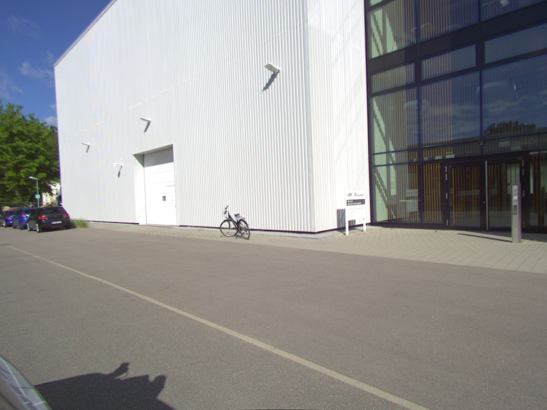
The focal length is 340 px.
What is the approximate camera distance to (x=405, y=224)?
13.3 metres

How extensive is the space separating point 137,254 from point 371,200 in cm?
921

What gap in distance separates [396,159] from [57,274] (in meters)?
14.2

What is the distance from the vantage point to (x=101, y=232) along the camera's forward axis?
18.8 metres

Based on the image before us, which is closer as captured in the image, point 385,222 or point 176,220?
point 385,222

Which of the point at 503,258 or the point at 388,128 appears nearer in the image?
the point at 503,258

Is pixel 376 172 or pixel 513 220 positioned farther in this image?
pixel 376 172

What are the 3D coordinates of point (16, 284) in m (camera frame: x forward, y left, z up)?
(7.03, 5.19, -1.56)

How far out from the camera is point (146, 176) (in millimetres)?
21954

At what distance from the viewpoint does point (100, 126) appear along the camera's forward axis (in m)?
25.4

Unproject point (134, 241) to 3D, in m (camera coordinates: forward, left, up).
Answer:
(13.74, 5.52, -1.42)

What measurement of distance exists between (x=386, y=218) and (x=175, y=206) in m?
11.5

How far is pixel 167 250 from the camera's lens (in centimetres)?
1069

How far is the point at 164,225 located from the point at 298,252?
1375 cm

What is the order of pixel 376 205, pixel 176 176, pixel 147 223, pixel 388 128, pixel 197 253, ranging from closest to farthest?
pixel 197 253 < pixel 388 128 < pixel 376 205 < pixel 176 176 < pixel 147 223

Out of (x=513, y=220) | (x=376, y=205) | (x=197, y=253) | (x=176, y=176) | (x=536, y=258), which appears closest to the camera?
(x=536, y=258)

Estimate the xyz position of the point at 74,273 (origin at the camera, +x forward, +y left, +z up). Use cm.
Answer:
(807, 463, -155)

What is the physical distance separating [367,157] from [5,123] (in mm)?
47148

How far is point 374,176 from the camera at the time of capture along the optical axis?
14.6 m

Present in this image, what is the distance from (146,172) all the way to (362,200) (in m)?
14.9

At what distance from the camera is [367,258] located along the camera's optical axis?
774 centimetres

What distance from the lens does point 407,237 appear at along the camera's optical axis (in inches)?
424

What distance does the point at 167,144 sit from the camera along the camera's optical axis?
60.8 feet
